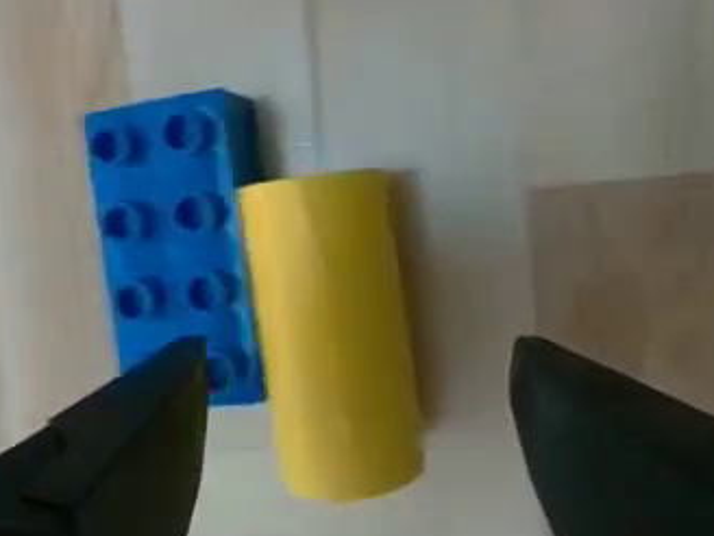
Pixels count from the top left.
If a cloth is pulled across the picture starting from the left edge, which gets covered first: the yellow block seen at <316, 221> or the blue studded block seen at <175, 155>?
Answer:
the blue studded block
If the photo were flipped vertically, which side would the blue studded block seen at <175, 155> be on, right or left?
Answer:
left
